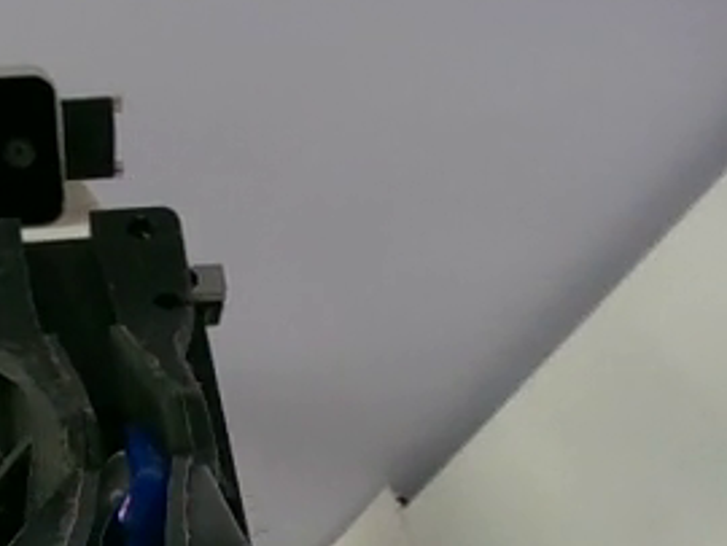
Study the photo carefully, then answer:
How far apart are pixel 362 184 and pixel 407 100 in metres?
0.05

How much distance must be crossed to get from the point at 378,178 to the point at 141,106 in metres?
0.14

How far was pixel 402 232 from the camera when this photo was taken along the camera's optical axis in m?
0.66

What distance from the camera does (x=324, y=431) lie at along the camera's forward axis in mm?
696

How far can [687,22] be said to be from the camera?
63.6 centimetres

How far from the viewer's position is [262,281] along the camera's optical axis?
0.65 metres

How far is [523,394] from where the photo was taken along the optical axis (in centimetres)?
67.4

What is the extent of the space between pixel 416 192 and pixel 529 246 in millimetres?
79

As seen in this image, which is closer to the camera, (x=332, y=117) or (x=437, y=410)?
(x=332, y=117)

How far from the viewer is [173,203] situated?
628mm

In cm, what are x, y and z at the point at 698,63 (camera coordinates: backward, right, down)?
(-64.5, 18.4, -11.6)

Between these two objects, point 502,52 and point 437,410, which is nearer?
point 502,52

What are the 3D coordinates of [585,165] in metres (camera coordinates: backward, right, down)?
(-0.657, 0.126, -0.062)

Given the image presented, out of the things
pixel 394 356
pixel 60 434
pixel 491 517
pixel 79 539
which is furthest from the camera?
pixel 394 356

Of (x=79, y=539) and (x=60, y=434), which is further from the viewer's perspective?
(x=60, y=434)

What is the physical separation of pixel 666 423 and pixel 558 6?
23.5 centimetres

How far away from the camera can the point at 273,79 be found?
0.61m

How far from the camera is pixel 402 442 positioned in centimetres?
70.7

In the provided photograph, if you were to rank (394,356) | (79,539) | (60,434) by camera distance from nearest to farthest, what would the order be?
(79,539) < (60,434) < (394,356)

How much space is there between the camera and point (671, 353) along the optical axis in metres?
0.58

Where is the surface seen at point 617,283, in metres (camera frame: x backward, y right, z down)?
(-0.690, 0.153, 0.008)

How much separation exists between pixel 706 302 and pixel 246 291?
0.839 feet

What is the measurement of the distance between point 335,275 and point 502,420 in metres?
0.14
